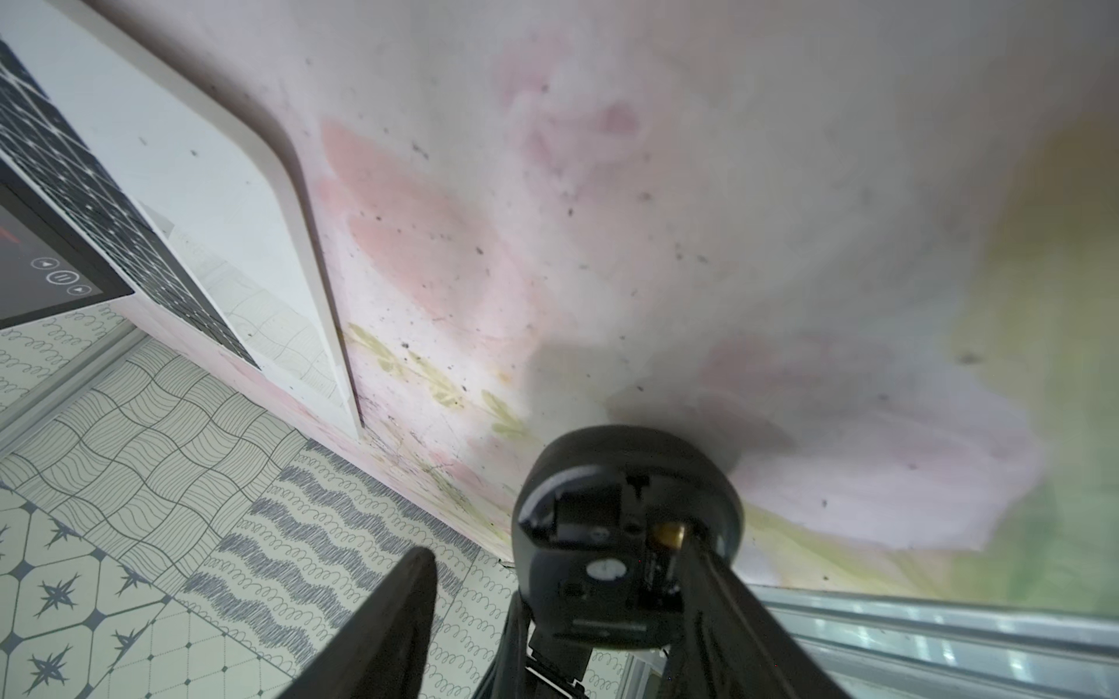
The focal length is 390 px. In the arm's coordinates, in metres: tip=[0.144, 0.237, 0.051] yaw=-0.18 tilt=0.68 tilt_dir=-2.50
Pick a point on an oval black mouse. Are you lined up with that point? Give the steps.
Oval black mouse: at (630, 484)
Spot straight below the gripper: (569, 537)
Offset right in the image ≈ 0.008 m
Offset up in the image ≈ 0.012 m
Image right, in the arm's axes = (cos(yaw), sin(yaw)) = (cos(-0.18), sin(-0.18)) = (0.984, -0.179)
Image up, in the arm's axes = (-sin(yaw), cos(yaw)) = (0.179, 0.984)
Move = offset right · image right + offset up · image up = 0.008 · (0.984, -0.179) + 0.012 · (0.179, 0.984) = (0.010, 0.010) m
Target = tip + move = (0.144, 0.237) + (0.010, 0.010) = (0.154, 0.247) m
Length of the move = √(0.010² + 0.010²) = 0.014 m
Lined up (within 0.02 m)? 0.014 < 0.02, so yes
